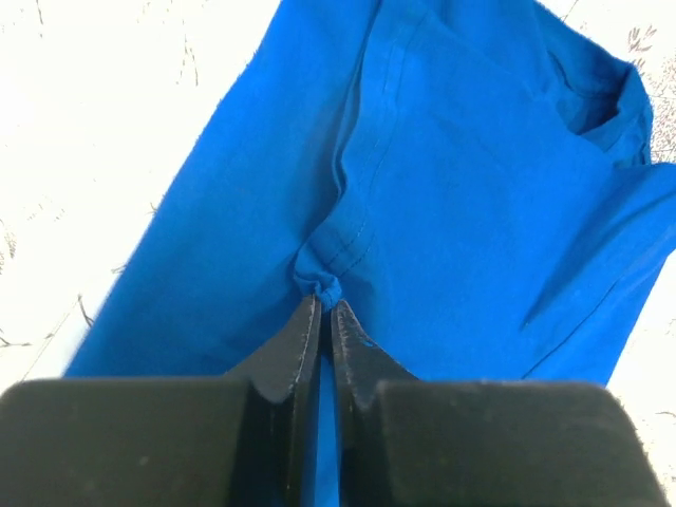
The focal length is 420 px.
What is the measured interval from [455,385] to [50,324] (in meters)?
0.146

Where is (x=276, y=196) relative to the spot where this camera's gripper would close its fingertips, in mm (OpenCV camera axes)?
(-19, -41, 6)

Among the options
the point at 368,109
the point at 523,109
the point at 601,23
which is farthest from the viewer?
the point at 601,23

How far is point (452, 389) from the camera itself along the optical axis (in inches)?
1.31

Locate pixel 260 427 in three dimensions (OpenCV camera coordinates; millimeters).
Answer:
(-8, 19, 45)

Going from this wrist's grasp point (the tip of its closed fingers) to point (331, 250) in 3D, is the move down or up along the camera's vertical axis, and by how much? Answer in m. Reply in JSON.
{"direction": "up", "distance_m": 0.021}

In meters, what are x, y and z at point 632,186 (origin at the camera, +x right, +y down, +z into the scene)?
(0.158, -0.037, 0.214)

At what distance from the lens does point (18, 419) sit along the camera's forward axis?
0.032 m

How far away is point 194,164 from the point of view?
14.5 centimetres

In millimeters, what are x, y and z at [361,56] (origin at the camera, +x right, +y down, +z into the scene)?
(13, -81, 166)

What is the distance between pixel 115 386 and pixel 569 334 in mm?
223

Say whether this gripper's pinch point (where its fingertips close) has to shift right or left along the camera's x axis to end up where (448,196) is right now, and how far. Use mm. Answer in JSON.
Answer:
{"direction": "right", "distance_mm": 53}

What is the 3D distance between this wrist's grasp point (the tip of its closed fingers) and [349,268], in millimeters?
23

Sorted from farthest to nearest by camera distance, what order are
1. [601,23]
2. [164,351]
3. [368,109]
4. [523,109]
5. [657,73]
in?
[657,73]
[601,23]
[523,109]
[368,109]
[164,351]

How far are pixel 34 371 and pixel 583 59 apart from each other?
0.918 feet

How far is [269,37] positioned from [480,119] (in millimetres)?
96

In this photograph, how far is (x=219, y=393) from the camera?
38 millimetres

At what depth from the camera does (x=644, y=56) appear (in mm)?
249

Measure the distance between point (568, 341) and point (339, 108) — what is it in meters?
0.159

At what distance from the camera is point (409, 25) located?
170 mm

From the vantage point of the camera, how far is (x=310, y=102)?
0.525 ft

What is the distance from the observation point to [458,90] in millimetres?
178

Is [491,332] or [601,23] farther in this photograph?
[601,23]

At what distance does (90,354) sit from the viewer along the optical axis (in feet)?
0.440

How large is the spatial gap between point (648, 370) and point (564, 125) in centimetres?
18.2

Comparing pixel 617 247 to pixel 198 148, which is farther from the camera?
pixel 617 247

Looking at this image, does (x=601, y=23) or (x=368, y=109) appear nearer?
(x=368, y=109)
